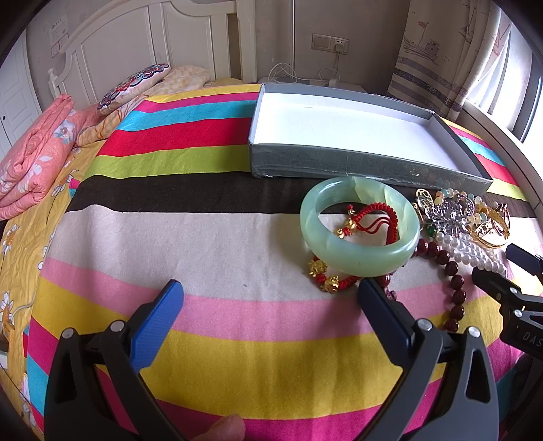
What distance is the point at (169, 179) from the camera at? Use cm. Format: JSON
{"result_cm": 17.0}

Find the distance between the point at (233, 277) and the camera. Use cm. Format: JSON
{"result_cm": 11.7}

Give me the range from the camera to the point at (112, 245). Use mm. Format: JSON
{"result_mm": 127}

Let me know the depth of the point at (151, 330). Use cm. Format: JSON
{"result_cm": 7.0}

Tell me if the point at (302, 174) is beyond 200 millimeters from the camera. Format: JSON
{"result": false}

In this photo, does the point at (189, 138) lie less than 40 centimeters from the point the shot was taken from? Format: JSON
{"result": true}

